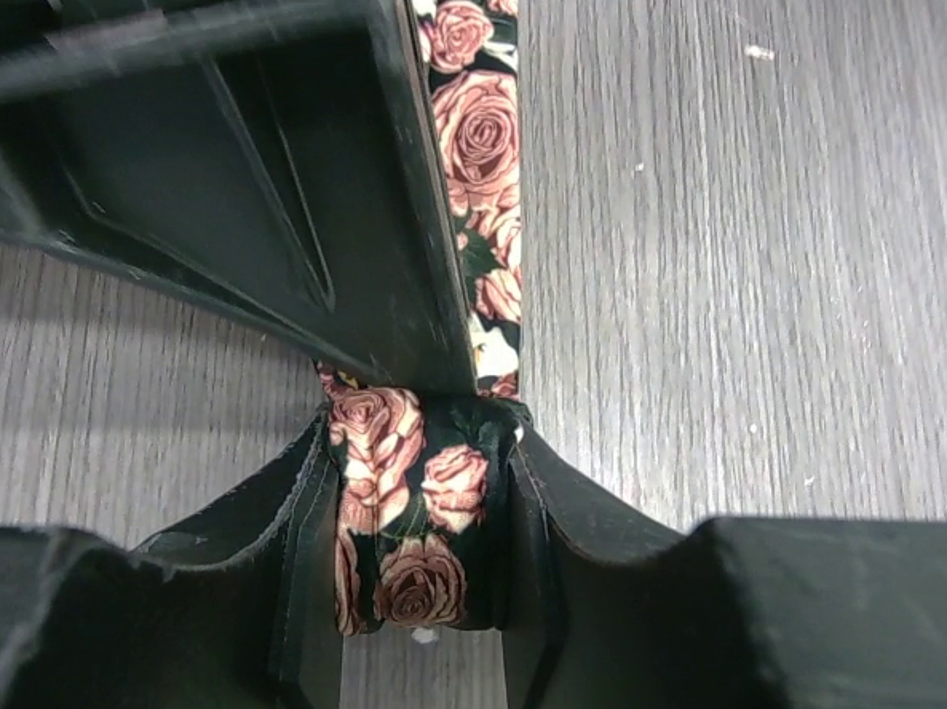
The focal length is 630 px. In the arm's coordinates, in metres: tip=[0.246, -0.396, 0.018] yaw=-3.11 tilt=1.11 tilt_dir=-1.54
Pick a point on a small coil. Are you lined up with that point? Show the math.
Small coil: pixel (417, 511)
Spot straight below the gripper: (423, 423)
Offset right in the image ≈ -0.001 m
Offset up in the image ≈ -0.019 m
Image right, in the arm's axes = (cos(yaw), sin(yaw)) = (cos(-3.11), sin(-3.11)) = (-1.000, -0.032)
Image up, in the arm's axes = (-sin(yaw), cos(yaw)) = (0.032, -1.000)
Move = offset right × image right + offset up × image up = -0.001 × (-1.000, -0.032) + (-0.019) × (0.032, -1.000) = (0.000, 0.019) m
Target = tip + move = (0.246, -0.396) + (0.000, 0.019) = (0.246, -0.377) m
Distance to move = √(0.000² + 0.019²) = 0.019 m
Lined up (within 0.02 m)? 0.019 < 0.02, so yes
